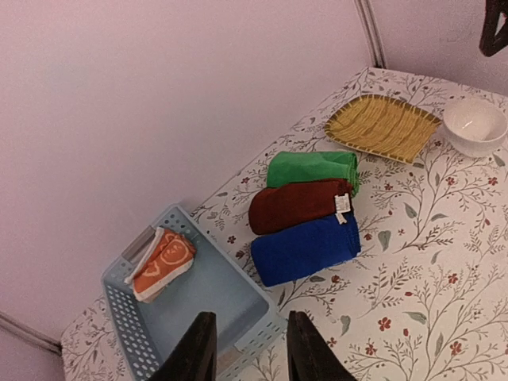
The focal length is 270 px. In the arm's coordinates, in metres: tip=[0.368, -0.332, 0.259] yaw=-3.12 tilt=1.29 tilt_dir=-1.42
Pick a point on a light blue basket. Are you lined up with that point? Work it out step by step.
Light blue basket: pixel (216, 286)
Spot straight below the gripper: (340, 375)
Gap right in the picture ≈ -0.175 m
Gap up in the picture ≈ 0.160 m
Picture right, in the arm's axes = (cos(yaw), sin(yaw)) = (cos(-3.12), sin(-3.12)) = (-1.000, -0.022)
Picture up, in the arm's axes = (-sin(yaw), cos(yaw)) = (0.022, -1.000)
Move = gap right × picture right + gap up × picture up = -0.175 × (-1.000, -0.022) + 0.160 × (0.022, -1.000) = (0.179, -0.156) m
Target = tip + move = (0.368, -0.332) + (0.179, -0.156) = (0.547, -0.488) m
Length of the move = √(0.179² + (-0.156)²) = 0.237 m
Lined up (within 0.02 m)? 0.237 ≥ 0.02, so no
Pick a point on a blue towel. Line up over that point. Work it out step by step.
Blue towel: pixel (290, 254)
Spot straight below the gripper: (340, 375)
Gap right in the picture ≈ -0.036 m
Gap up in the picture ≈ 0.158 m
Picture right, in the arm's axes = (cos(yaw), sin(yaw)) = (cos(-3.12), sin(-3.12)) = (-1.000, -0.022)
Picture up, in the arm's axes = (-sin(yaw), cos(yaw)) = (0.022, -1.000)
Move = gap right × picture right + gap up × picture up = -0.036 × (-1.000, -0.022) + 0.158 × (0.022, -1.000) = (0.039, -0.157) m
Target = tip + move = (0.368, -0.332) + (0.039, -0.157) = (0.407, -0.489) m
Length of the move = √(0.039² + (-0.157)²) = 0.162 m
Already lined up (within 0.02 m)? 0.162 ≥ 0.02, so no
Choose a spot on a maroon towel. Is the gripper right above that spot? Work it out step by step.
Maroon towel: pixel (294, 204)
Spot straight below the gripper: (340, 375)
Gap right in the picture ≈ -0.018 m
Gap up in the picture ≈ 0.226 m
Picture right, in the arm's axes = (cos(yaw), sin(yaw)) = (cos(-3.12), sin(-3.12)) = (-1.000, -0.022)
Picture up, in the arm's axes = (-sin(yaw), cos(yaw)) = (0.022, -1.000)
Move = gap right × picture right + gap up × picture up = -0.018 × (-1.000, -0.022) + 0.226 × (0.022, -1.000) = (0.023, -0.226) m
Target = tip + move = (0.368, -0.332) + (0.023, -0.226) = (0.391, -0.558) m
Length of the move = √(0.023² + (-0.226)²) = 0.227 m
Lined up (within 0.02 m)? 0.227 ≥ 0.02, so no
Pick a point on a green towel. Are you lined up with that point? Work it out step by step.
Green towel: pixel (290, 167)
Spot straight below the gripper: (340, 375)
Gap right in the picture ≈ -0.016 m
Gap up in the picture ≈ 0.314 m
Picture right, in the arm's axes = (cos(yaw), sin(yaw)) = (cos(-3.12), sin(-3.12)) = (-1.000, -0.022)
Picture up, in the arm's axes = (-sin(yaw), cos(yaw)) = (0.022, -1.000)
Move = gap right × picture right + gap up × picture up = -0.016 × (-1.000, -0.022) + 0.314 × (0.022, -1.000) = (0.023, -0.314) m
Target = tip + move = (0.368, -0.332) + (0.023, -0.314) = (0.391, -0.646) m
Length of the move = √(0.023² + (-0.314)²) = 0.315 m
Lined up (within 0.02 m)? 0.315 ≥ 0.02, so no
